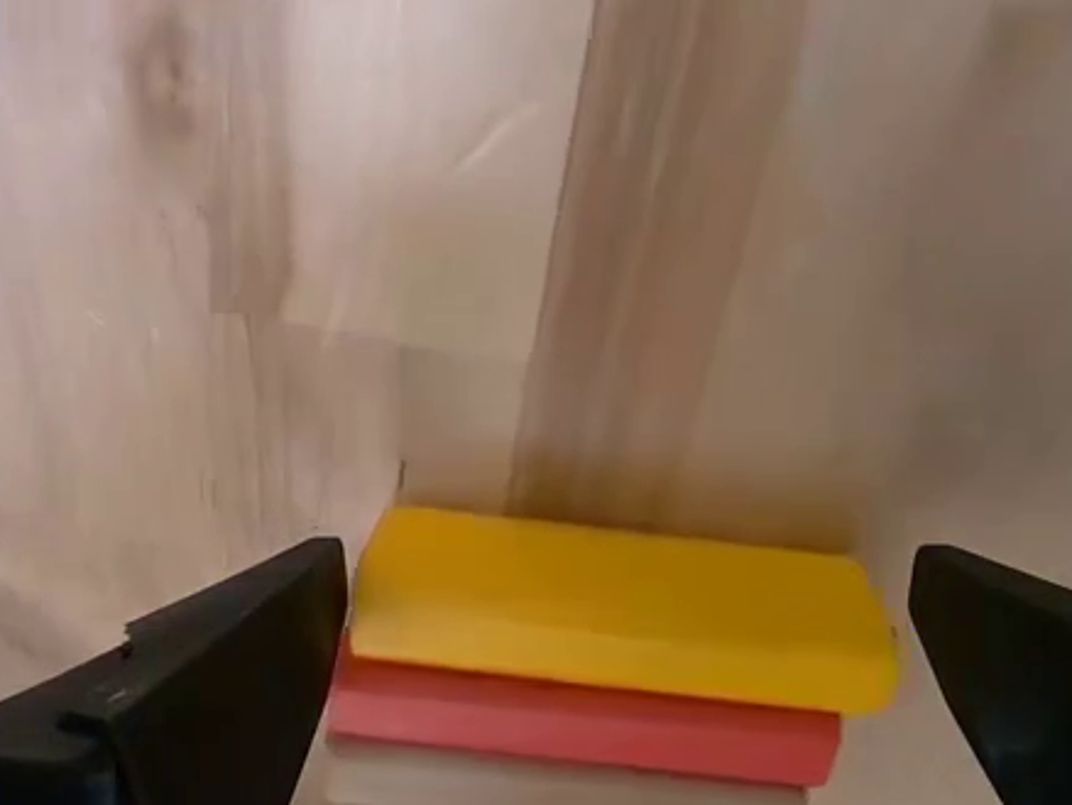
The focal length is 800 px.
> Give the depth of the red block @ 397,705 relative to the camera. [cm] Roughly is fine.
Roughly 11 cm.
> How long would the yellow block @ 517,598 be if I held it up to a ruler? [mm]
Around 76 mm long.
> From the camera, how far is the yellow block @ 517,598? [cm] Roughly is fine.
About 11 cm from the camera.
